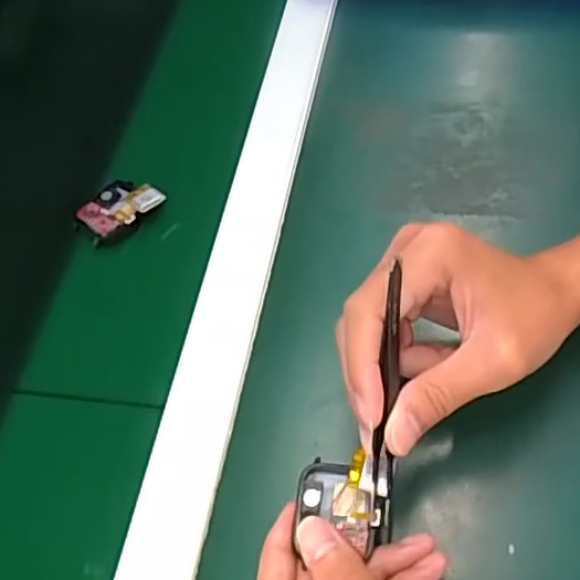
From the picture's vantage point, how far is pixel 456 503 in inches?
14.22

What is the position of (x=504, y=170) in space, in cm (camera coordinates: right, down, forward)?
(14.5, -8.1, 45.1)

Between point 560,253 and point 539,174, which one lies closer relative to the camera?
point 560,253

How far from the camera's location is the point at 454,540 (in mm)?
350

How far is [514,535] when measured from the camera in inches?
13.56

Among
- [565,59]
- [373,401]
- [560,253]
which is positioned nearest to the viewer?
[373,401]

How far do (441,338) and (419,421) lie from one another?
0.234 feet

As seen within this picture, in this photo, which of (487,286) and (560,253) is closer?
(487,286)

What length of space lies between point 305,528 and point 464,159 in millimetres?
268

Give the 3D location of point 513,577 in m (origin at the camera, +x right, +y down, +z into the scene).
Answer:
(0.110, 0.141, 0.336)

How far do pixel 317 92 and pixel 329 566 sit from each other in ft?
1.08

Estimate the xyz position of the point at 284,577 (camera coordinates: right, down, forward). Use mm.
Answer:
(-1, 122, 305)

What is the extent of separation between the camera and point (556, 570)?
33.3 centimetres

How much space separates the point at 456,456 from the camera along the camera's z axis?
0.38 m

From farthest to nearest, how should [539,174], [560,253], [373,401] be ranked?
[539,174]
[560,253]
[373,401]

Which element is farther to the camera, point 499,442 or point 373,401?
point 499,442

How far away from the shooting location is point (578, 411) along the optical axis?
371 mm

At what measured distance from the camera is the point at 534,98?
18.86 inches

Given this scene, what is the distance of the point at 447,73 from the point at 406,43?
4.8 centimetres

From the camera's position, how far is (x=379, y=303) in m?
0.29

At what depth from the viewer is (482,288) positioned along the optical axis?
301 mm

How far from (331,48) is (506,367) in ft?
1.08

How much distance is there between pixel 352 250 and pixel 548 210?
13.0 centimetres
